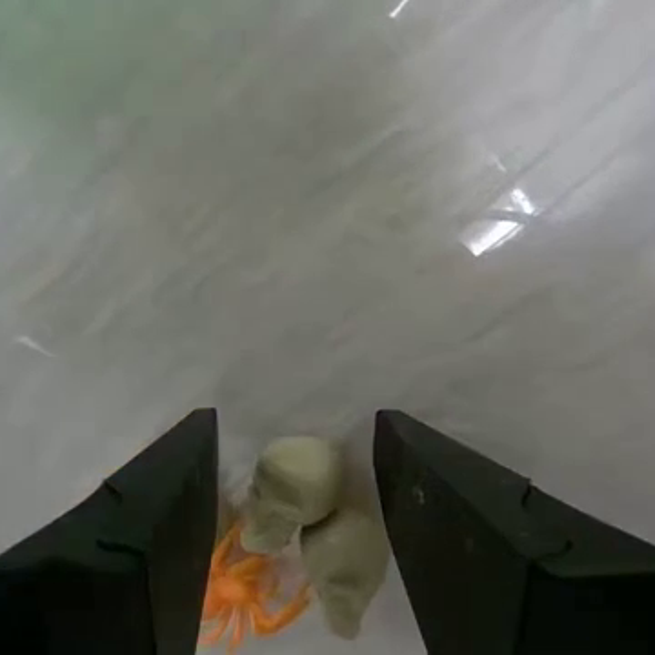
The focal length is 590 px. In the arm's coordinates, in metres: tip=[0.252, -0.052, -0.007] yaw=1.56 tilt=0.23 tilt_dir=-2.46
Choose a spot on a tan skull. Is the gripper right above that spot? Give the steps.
Tan skull: at (293, 490)
Going straight down, the gripper lands at: (299, 435)
Offset right in the image ≈ 0.000 m
Offset up in the image ≈ -0.008 m
Image right, in the arm's axes = (cos(yaw), sin(yaw)) = (cos(1.56), sin(1.56)) = (0.011, 1.000)
Image up, in the arm's axes = (-sin(yaw), cos(yaw)) = (-1.000, 0.011)
Move = offset right × image right + offset up × image up = 0.000 × (0.011, 1.000) + (-0.008) × (-1.000, 0.011) = (0.008, 0.000) m
New position = tip + move = (0.252, -0.052) + (0.008, 0.000) = (0.260, -0.052) m
Length of the move = √(0.008² + 0.000²) = 0.008 m
Lined up (within 0.02 m)? 0.008 < 0.02, so yes
